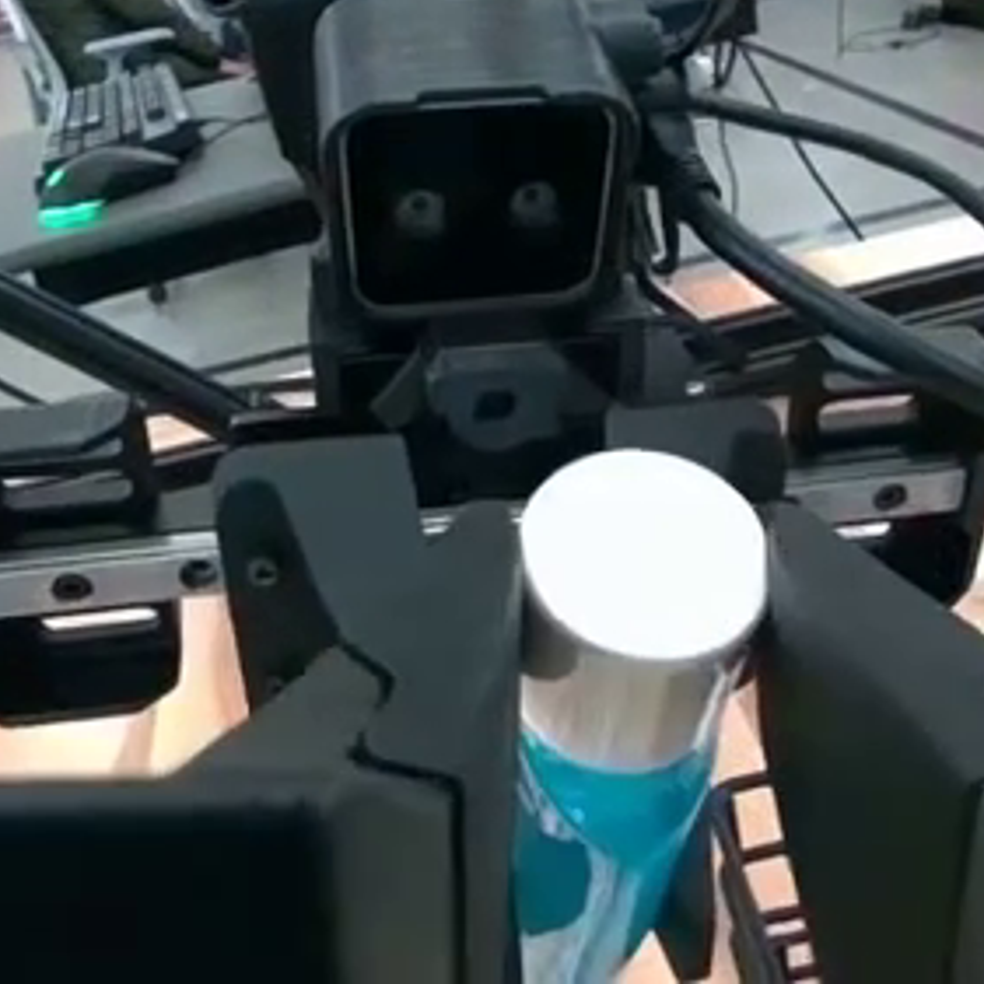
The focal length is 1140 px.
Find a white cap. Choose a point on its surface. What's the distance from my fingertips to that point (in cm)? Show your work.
Where the fingertips would meet: pixel (638, 551), depth ≈ 10.9 cm
White cap: pixel (642, 530), depth ≈ 10.1 cm
Ahead = object depth - fingertip depth = 10.1 - 10.9 = -0.8 cm
Right of the fingertips ≈ 0.0 cm
Down from the fingertips ≈ -0.3 cm
Straight-line distance = √(ahead² + right² + down²) = √((-0.8)² + 0.0² + (-0.3)²) = 0.9 cm
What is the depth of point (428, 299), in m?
0.194
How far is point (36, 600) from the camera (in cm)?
18.0
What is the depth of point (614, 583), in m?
0.098
